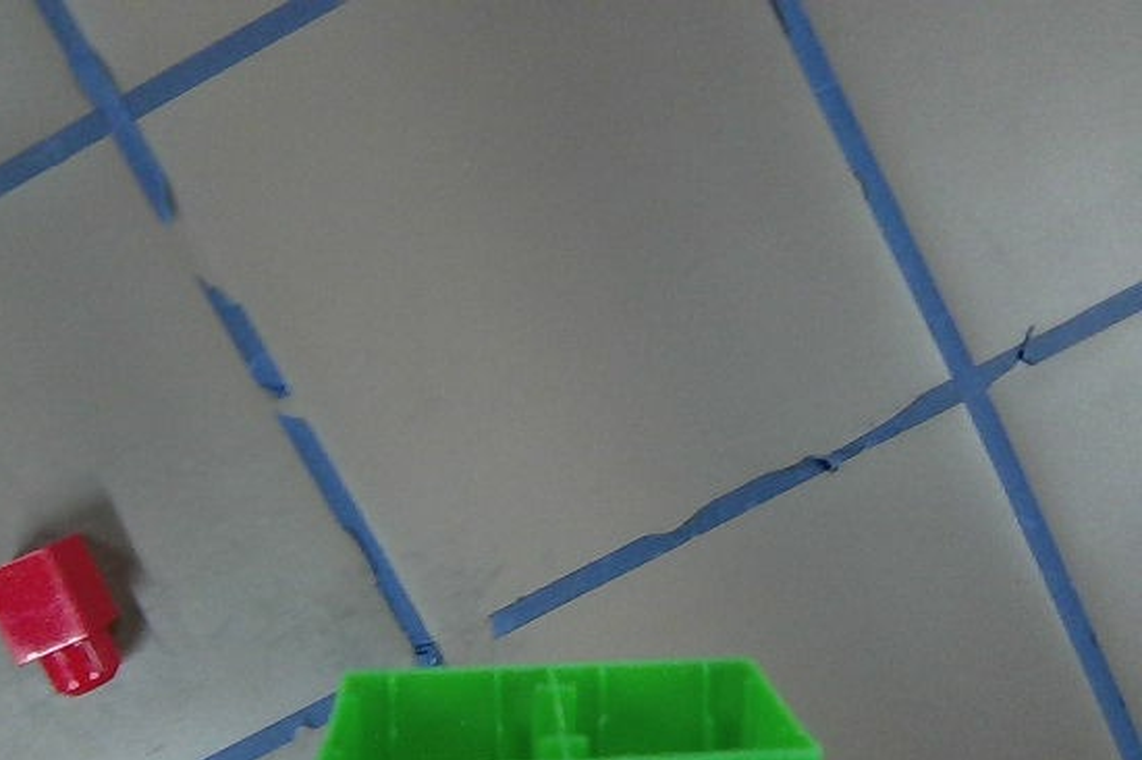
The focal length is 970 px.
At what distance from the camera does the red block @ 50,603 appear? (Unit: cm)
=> 35.2 centimeters.
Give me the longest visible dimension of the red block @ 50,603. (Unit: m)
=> 0.056 meters.
